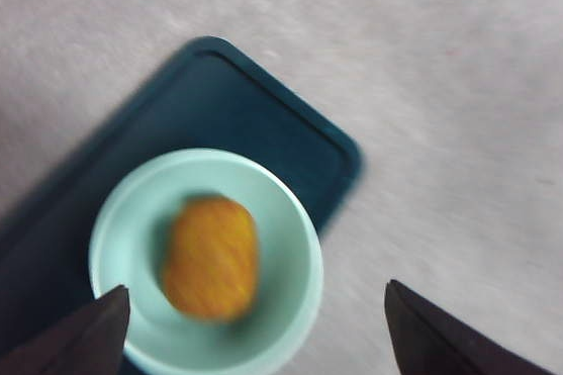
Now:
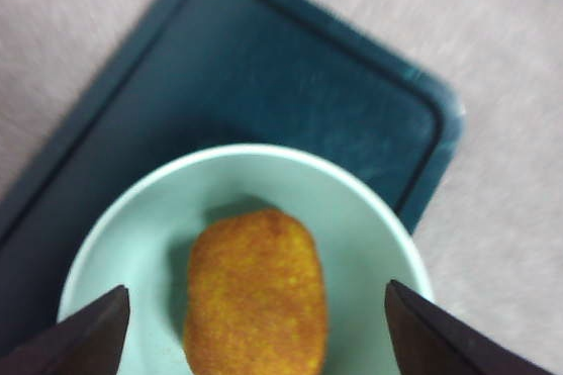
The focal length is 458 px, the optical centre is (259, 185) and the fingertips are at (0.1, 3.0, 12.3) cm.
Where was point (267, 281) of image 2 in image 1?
[222, 241]
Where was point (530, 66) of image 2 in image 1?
[413, 137]
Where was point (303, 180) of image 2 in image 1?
[249, 181]
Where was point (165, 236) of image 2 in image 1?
[156, 215]
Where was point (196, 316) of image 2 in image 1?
[176, 261]
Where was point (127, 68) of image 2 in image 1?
[144, 101]
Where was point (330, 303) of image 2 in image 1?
[261, 263]
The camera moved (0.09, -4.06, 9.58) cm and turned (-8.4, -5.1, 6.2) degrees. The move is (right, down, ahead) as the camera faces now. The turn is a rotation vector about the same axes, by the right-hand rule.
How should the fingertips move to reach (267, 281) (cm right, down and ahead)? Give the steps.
In image 1: (222, 241)
Lens distortion: small
Corrected for the turn = (222, 241) rotated by (8.4, 5.1, -6.2) degrees = (266, 175)
Shift in y = 175 - 281 = -106 px
Pixels from centre = 175 - 185 = -10 px
Depth = (focal length * move down - pixels from centre * move ahead) / shift = (458 * (-4.06) - (-10) * 9.58) / (-106) = (-1859.48 - (-95.8)) / (-106) = -1763.68 / (-106) = 16.6 cm
Right of the camera = (x - centre x) * depth / focal length = (267 - 259) * 16.6 / 458 = 0.3 cm
Down from the camera = (y - centre y) * depth / focal length = (281 - 185) * 16.6 / 458 = 3.5 cm
From the fingertips = (right, down, depth) - fingertips = (0.3, 3.5, 16.6) - (0.1, 3.0, 12.3) = (0.2, 0.5, 4.3) cm
Would the fingertips close on that exact spot? no
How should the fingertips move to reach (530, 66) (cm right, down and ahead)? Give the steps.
In image 1: (413, 137)
Lens distortion: small
Corrected for the turn = (413, 137) rotated by (8.4, 5.1, -6.2) degrees = (455, 45)
Shift in x = 455 - 530 = -75 px
Pixels from centre = 455 - 259 = 196 px
Depth = (focal length * move right - pixels from centre * move ahead) / shift = (458 * 0.09 - 196 * 9.58) / (-75) = (41.22 - 1877.68) / (-75) = -1836.46 / (-75) = 24.5 cm
Right of the camera = (x - centre x) * depth / focal length = (530 - 259) * 24.5 / 458 = 14.5 cm
Down from the camera = (y - centre y) * depth / focal length = (66 - 185) * 24.5 / 458 = -6.4 cm
From the fingertips = (right, down, depth) - fingertips = (14.5, -6.4, 24.5) - (0.1, 3.0, 12.3) = (14.4, -9.4, 12.2) cm
Would the fingertips close on that exact spot? no
